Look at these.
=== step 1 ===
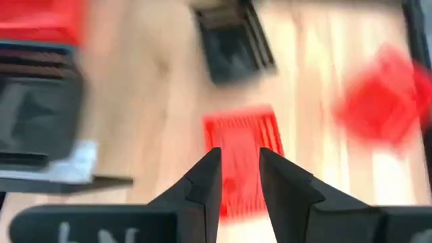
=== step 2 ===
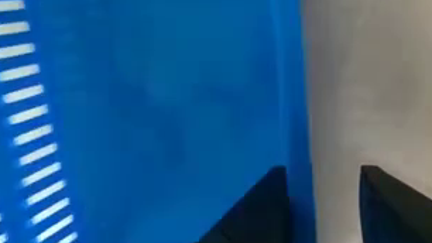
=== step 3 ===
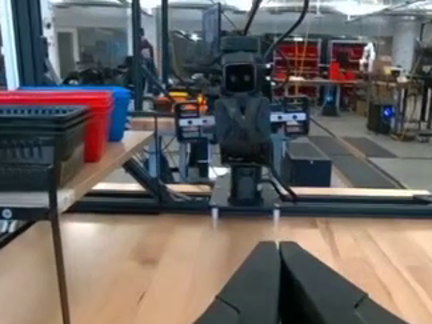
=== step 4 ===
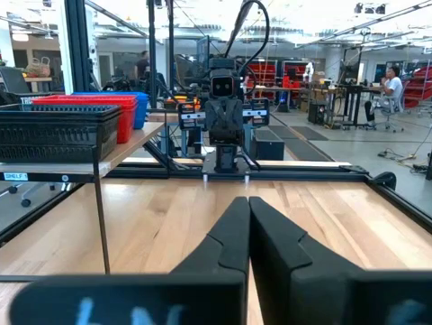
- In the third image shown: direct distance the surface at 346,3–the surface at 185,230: 434 centimeters
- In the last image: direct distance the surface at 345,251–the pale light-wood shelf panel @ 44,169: 44 centimeters
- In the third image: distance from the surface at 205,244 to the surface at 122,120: 22 centimeters
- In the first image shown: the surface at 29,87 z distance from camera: 23 centimeters
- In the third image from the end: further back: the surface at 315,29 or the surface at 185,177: the surface at 185,177
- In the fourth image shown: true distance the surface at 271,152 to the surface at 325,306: 268 centimeters
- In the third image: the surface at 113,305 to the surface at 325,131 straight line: 452 centimeters
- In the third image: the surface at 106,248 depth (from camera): 60 centimeters
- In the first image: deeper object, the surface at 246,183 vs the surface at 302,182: the surface at 246,183
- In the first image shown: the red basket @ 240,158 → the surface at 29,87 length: 29 centimeters
